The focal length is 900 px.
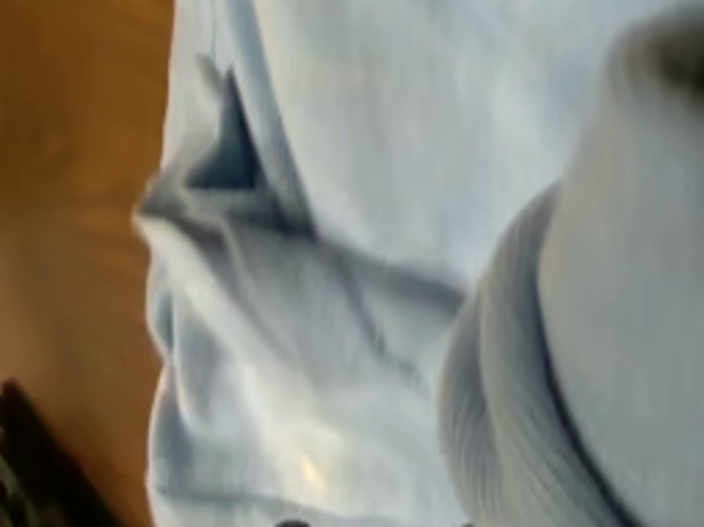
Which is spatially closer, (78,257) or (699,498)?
(699,498)

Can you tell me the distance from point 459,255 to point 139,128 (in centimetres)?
15.6

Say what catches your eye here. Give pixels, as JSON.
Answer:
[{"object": "blue cloth", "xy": [608, 26]}]

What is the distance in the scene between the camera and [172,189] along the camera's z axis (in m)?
0.165

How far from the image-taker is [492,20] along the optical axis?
0.111 meters

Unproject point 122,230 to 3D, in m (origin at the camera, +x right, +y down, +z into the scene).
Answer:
(-0.075, -0.011, 0.297)

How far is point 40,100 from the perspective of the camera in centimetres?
32.7

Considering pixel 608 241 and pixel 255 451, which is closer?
pixel 608 241

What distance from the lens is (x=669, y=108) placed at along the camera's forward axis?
6.9 cm

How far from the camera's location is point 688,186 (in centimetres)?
6.6

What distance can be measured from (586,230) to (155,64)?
7.25 inches

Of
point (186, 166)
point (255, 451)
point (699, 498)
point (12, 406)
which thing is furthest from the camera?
point (12, 406)

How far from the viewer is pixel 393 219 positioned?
0.133m

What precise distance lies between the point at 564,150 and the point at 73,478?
42.7 cm

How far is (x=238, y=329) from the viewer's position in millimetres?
153

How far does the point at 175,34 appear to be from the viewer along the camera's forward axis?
0.207 meters

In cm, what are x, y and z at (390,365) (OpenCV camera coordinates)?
(0.6, 1.6, 13.8)
